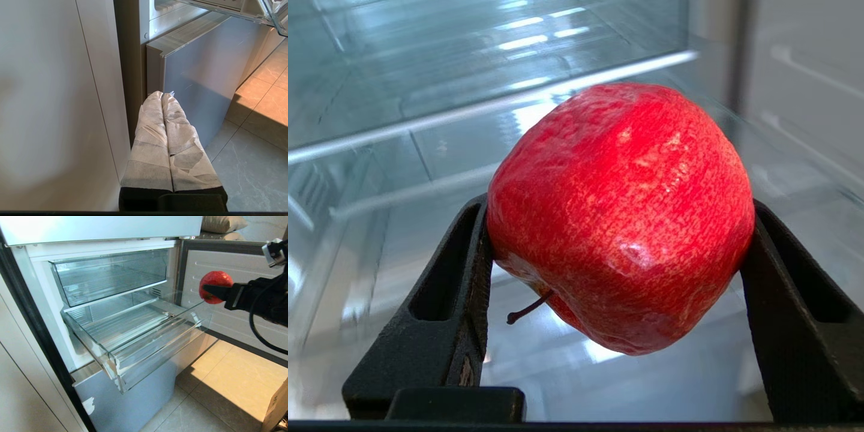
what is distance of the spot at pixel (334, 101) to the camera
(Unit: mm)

392 mm.

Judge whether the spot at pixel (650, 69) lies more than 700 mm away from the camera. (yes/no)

No.

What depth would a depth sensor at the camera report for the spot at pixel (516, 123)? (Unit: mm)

466 mm.

